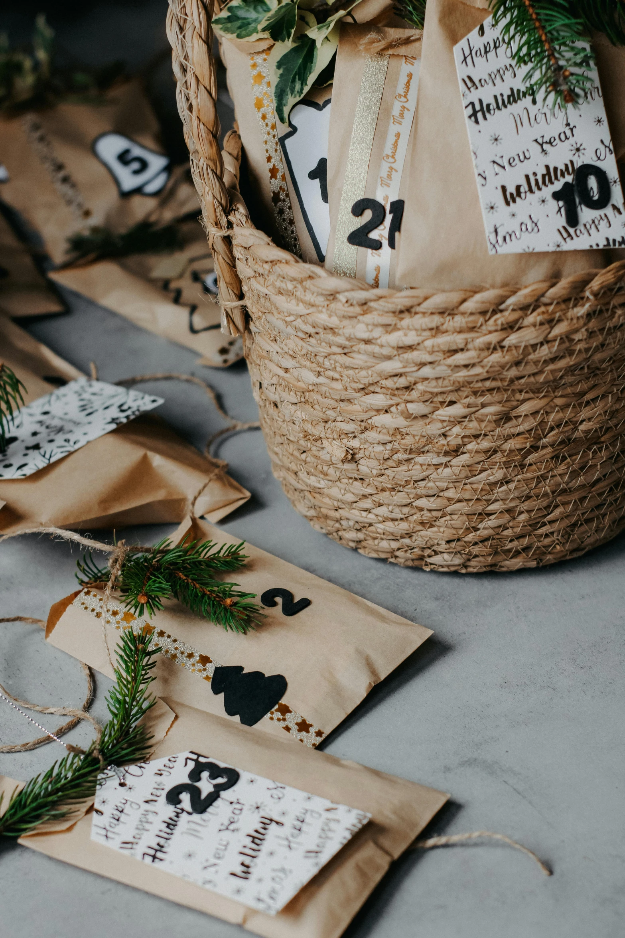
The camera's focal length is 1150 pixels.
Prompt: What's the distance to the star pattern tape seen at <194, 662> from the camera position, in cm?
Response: It's 52.5cm away.

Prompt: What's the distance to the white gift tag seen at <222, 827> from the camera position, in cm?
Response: It's 45.2cm away.

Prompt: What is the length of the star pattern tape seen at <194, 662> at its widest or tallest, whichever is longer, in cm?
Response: It measures roughly 12.9cm.

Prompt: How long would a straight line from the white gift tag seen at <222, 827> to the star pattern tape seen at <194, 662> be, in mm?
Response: 92mm

